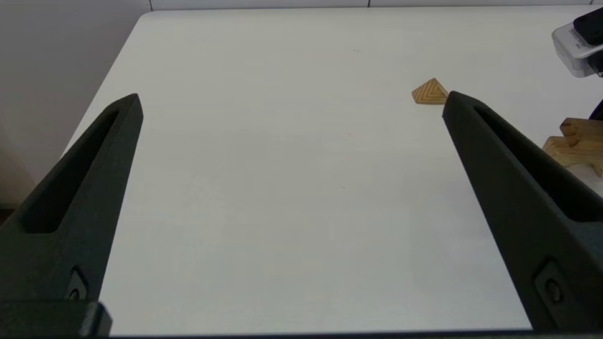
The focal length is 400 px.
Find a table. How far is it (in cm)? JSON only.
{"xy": [270, 174], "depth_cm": 42.8}
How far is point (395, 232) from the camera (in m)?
0.37
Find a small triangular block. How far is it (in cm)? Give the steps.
Location: (429, 92)
Edges: (417, 103), (444, 87)
Size in the image = √((444 − 417)² + (103 − 87)²) = 31 px
Real size ≈ 3.9 cm
Distance from the camera = focal length × real size ÷ size in the image = 400 × 3.9 ÷ 31 = 50.3 cm
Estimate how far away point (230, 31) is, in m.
0.67
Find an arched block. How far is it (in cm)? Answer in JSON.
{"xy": [581, 157], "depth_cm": 39.7}
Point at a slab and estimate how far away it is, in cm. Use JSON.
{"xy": [590, 129], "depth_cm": 39.0}
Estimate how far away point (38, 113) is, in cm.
92.8
